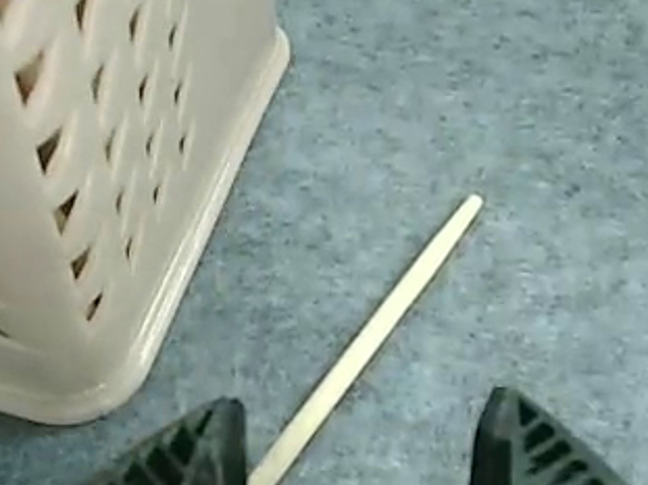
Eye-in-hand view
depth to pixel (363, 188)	24.7 centimetres
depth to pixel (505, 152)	25.7 centimetres
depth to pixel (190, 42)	18.8 centimetres
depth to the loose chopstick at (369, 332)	21.5 centimetres
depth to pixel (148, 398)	20.7 centimetres
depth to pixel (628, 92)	27.7 centimetres
